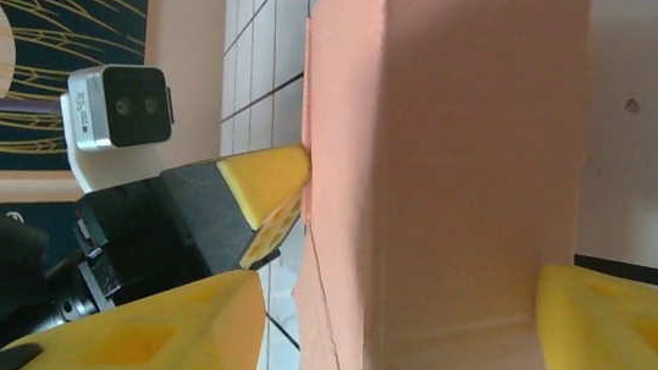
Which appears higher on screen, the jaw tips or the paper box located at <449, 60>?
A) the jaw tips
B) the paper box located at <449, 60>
B
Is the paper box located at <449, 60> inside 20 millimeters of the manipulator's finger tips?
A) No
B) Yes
A
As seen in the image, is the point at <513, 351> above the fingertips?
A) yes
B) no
B
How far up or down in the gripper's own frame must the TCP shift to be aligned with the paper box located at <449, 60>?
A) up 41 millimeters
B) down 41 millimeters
A
